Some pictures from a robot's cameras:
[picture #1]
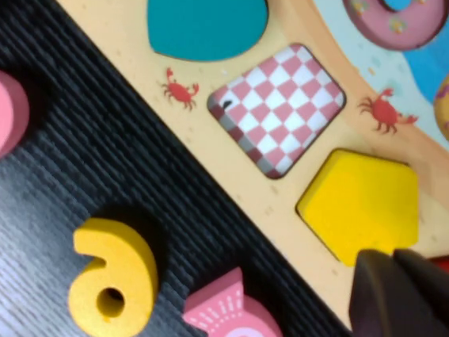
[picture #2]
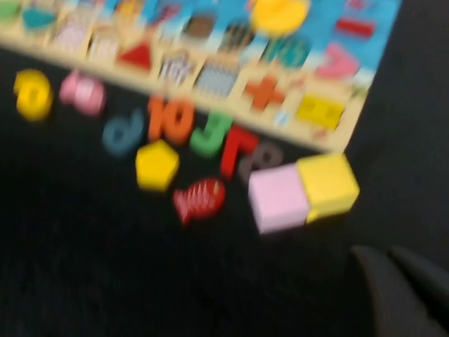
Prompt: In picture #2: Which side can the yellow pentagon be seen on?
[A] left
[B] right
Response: [A] left

